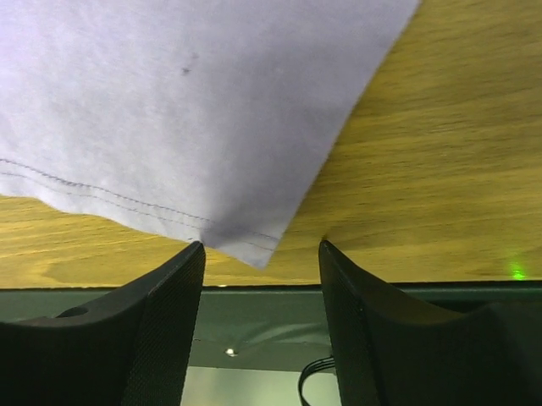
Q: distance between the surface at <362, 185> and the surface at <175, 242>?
Roughly 92 mm in a straight line.
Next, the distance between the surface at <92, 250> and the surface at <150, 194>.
~66 mm
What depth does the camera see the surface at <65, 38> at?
Estimated at 92 mm.
